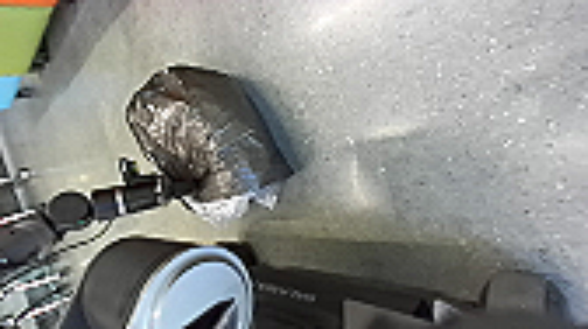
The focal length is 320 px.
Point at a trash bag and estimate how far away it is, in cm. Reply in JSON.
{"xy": [194, 120], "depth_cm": 57.0}
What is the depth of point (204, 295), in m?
0.315
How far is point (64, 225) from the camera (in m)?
0.525
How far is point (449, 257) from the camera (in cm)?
46.7
